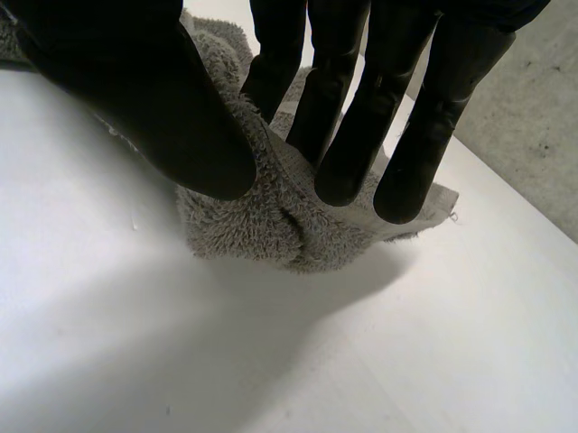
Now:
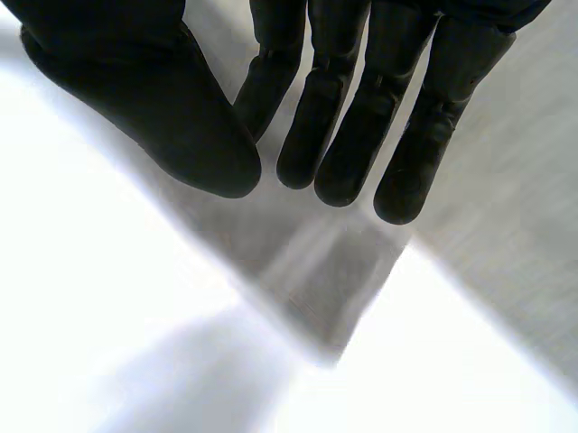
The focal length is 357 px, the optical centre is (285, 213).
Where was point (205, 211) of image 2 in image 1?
hidden
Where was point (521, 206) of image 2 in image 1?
out of view
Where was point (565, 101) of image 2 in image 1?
out of view
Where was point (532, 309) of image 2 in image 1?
out of view
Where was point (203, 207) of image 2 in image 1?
hidden
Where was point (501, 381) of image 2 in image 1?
out of view
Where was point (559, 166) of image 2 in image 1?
out of view
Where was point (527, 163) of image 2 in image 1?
out of view
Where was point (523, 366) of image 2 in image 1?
out of view
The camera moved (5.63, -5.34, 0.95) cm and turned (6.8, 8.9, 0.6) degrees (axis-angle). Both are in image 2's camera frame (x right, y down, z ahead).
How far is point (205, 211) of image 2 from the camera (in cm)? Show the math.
Match in image 1: hidden, so can't triangulate
Depth ≈ 39.3 cm
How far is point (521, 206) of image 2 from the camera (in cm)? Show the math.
Match in image 1: out of view, so can't triangulate
Depth ≈ 54.5 cm
